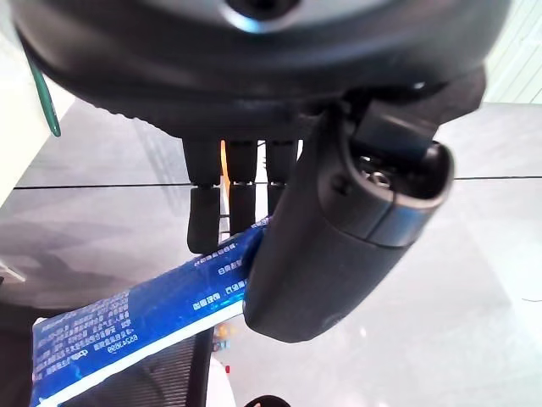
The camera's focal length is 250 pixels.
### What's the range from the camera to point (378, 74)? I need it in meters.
0.045 metres

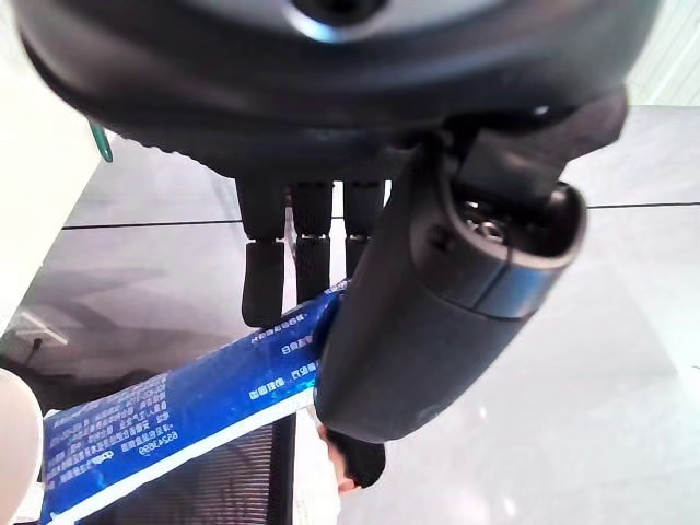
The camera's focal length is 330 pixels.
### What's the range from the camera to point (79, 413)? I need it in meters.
0.110 metres

